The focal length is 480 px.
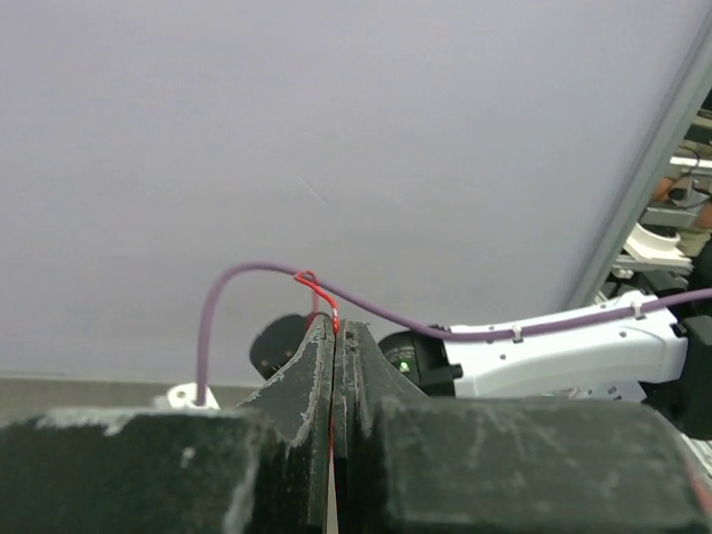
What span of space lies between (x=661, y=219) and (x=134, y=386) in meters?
0.959

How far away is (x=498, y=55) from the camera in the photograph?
0.578 meters

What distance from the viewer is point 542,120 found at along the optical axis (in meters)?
0.630

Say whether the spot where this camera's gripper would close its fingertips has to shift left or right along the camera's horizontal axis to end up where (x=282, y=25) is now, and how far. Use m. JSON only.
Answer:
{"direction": "left", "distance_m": 0.077}

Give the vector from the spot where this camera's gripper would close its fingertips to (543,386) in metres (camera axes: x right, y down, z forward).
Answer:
(0.157, 0.078, 0.241)

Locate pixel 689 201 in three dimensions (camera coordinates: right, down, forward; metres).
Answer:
(0.597, -0.117, 0.862)

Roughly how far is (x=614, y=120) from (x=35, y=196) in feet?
2.496

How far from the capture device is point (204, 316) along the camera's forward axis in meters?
0.710

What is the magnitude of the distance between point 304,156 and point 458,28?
23.7 cm

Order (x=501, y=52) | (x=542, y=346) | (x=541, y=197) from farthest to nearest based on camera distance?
(x=541, y=197)
(x=501, y=52)
(x=542, y=346)

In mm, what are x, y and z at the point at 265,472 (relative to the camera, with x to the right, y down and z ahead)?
(-7, 15, 36)

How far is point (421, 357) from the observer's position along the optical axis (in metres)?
0.397

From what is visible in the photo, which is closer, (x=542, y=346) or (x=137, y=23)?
(x=542, y=346)

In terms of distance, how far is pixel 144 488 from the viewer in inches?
1.19

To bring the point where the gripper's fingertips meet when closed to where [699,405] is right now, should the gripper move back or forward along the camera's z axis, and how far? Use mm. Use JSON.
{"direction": "forward", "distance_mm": 229}

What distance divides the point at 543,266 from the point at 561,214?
93 millimetres

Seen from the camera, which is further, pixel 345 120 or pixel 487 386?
pixel 345 120

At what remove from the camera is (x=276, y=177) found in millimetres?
626

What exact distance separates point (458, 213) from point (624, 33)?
0.293 m

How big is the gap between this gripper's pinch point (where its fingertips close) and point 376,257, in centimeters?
56.7

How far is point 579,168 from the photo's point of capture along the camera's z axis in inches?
26.65

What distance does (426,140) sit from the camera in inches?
24.62

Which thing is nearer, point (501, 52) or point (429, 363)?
point (429, 363)

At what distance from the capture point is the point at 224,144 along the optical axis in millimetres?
593

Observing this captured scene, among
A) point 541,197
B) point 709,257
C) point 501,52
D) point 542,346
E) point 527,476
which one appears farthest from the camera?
point 709,257

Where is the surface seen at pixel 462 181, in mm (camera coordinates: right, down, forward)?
(146, -117, 664)

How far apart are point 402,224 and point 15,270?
541 millimetres
